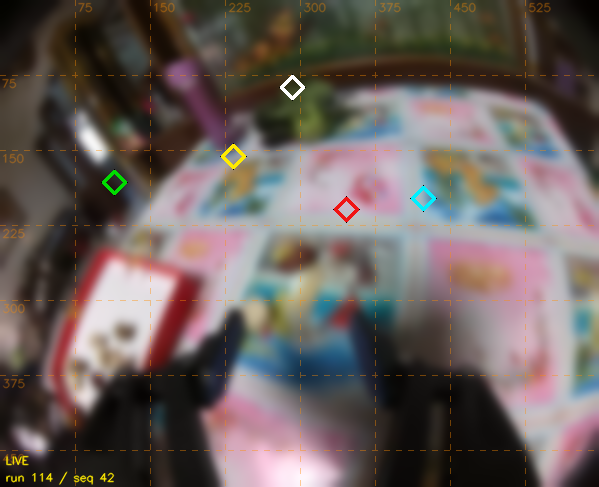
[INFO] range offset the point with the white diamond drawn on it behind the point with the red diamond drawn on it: 46 millimeters
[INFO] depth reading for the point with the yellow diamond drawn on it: 366 millimeters
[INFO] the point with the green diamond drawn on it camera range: 2565 millimeters
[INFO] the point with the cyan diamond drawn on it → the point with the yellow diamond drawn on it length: 314 millimeters
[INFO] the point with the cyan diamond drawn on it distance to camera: 179 millimeters
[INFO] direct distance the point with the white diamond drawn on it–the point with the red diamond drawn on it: 193 millimeters
